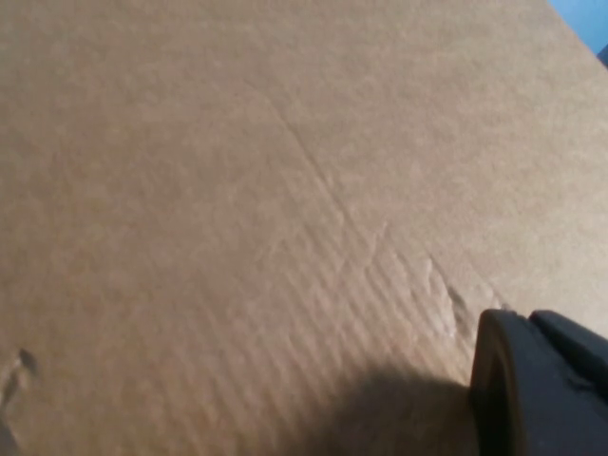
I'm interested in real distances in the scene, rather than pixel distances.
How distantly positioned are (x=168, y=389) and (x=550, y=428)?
0.06 m

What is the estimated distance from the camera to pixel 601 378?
89mm

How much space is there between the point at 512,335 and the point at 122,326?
0.07 metres

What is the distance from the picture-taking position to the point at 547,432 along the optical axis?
2.93 inches

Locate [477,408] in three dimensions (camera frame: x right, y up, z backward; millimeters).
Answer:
(36, -34, -115)

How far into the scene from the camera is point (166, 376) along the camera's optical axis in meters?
0.11

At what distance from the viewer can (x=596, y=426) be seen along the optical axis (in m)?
0.08

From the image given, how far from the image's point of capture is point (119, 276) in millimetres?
113

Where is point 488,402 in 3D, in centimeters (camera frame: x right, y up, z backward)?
(3.5, -3.1, -10.6)

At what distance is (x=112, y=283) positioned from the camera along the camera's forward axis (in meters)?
0.11

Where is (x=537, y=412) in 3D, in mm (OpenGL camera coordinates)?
(33, -24, -79)

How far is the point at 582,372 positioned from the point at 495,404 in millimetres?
17

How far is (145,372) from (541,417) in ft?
0.22

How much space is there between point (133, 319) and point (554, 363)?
74mm

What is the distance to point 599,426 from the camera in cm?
7.6

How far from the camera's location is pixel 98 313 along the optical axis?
0.11m

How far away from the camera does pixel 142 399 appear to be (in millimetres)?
103
